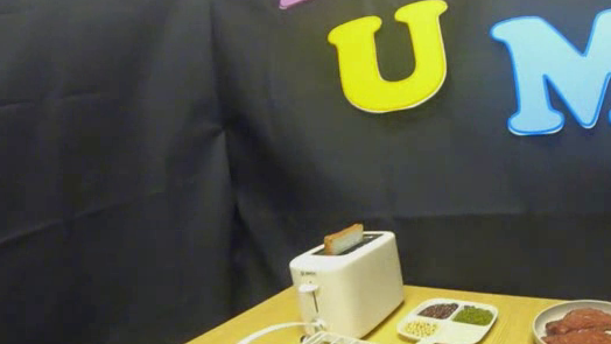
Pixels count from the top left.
Can you tell how far the point at (209, 258) is from the camera? Tell me briefly. The point at (209, 258) sits about 45.7 inches away.
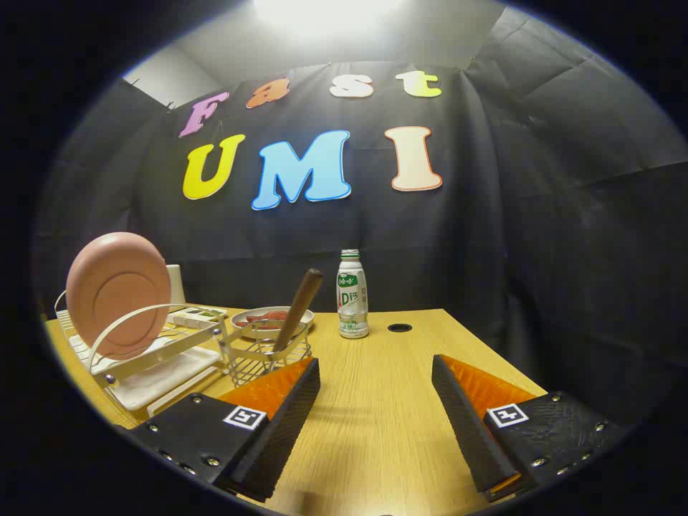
Can you tell how far the point at (485, 271) is from the camera? Tell me briefly. The point at (485, 271) sits about 24.5 inches away.
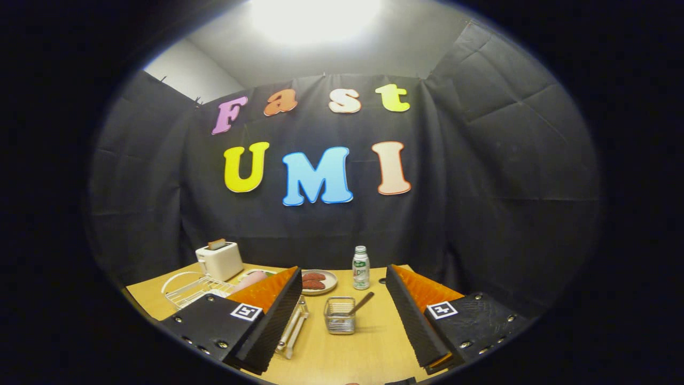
Can you tell how far the toaster located at (219, 260) is from the camera? Tell me briefly. The toaster located at (219, 260) sits about 21.6 inches away.
